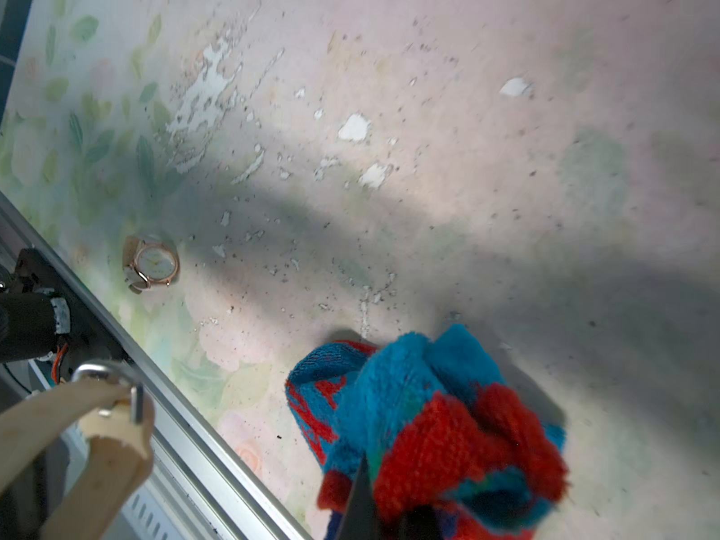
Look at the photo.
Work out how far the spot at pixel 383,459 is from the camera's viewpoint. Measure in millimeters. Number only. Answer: 70
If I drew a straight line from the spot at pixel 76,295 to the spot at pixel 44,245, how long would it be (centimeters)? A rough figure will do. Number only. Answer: 9
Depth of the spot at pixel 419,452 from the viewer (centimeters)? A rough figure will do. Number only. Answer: 7
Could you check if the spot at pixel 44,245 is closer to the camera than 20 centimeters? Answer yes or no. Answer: No.
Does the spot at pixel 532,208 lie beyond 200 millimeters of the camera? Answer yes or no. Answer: No.
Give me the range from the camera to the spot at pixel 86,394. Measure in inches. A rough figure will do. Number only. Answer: 3
